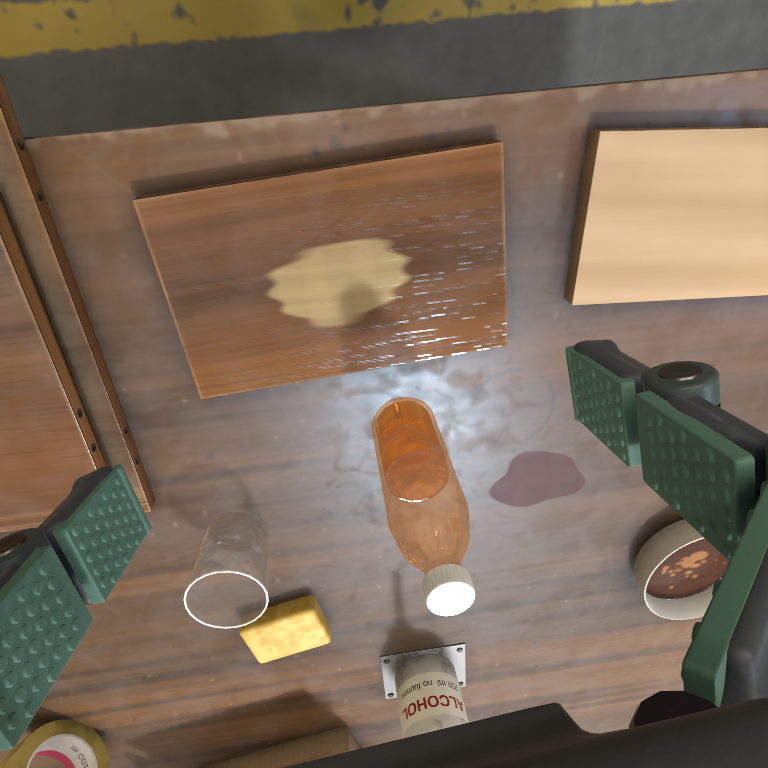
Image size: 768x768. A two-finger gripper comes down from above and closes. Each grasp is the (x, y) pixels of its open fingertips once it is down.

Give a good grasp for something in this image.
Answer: [[400, 570], [479, 549]]

